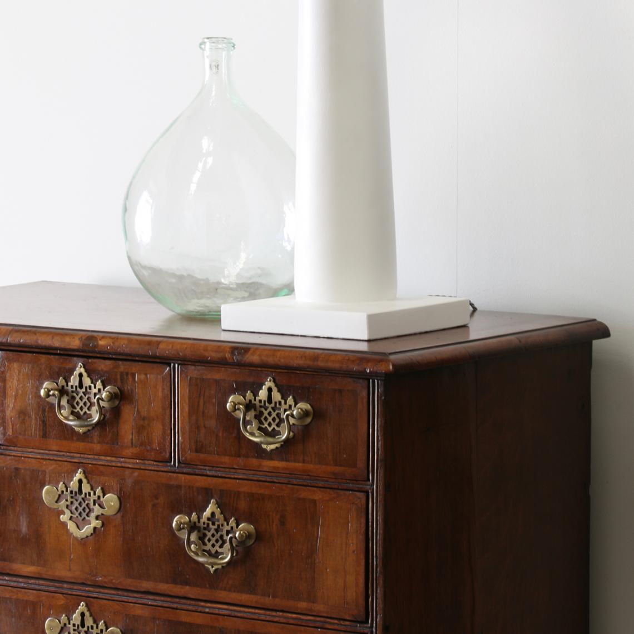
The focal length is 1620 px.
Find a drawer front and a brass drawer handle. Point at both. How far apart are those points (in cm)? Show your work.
Drawer front: at (295, 453), depth ≈ 212.2 cm
Brass drawer handle: at (268, 415), depth ≈ 213.0 cm
Gap in the image plane ≈ 6.0 cm
Depth gap = 213.0 − 212.2 = 0.8 cm
Straight-line distance = √(gap in the image plane² + depth gap²) = √(6.0² + 0.8²) = 6.1 cm
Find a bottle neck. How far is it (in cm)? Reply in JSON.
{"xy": [217, 68], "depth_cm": 245.9}
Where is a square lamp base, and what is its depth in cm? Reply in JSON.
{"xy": [346, 316], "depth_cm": 215.4}
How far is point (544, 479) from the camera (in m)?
2.35
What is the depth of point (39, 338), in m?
2.25
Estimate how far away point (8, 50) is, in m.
3.01
